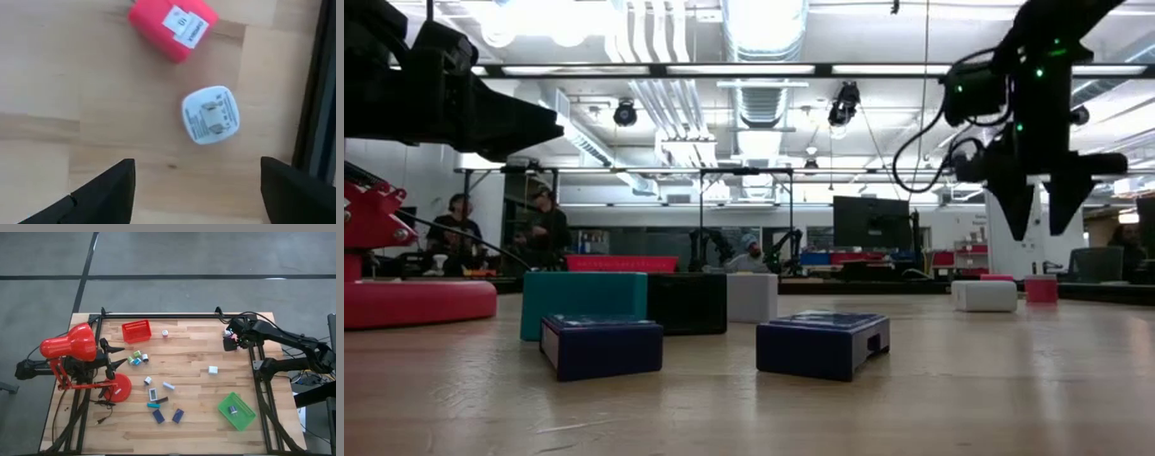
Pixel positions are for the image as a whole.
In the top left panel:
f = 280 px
How far should the jaws open to grab the white plug located at (211,115) (centimeters)? Tell me briefly.

The real width of the white plug located at (211,115) is roughly 3 cm.

How far does the white plug located at (211,115) lie from the point of view of this shot (centimeters)? Tell me briefly.

From the viewpoint of this photo, the white plug located at (211,115) is 15 cm away.

Checking: how far is the red plug located at (172,15) from my camera right now (centimeters)? Tell me briefly.

From the viewpoint of this photo, the red plug located at (172,15) is 15 cm away.

